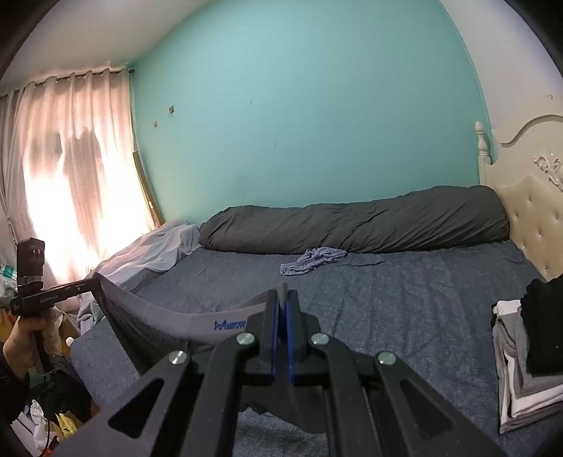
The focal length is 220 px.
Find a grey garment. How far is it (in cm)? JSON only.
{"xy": [313, 257], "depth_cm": 100.1}
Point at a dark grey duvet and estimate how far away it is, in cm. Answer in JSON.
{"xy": [423, 307], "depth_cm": 57.2}
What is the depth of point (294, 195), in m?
1.40
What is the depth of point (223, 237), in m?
1.33
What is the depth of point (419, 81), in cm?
76.8
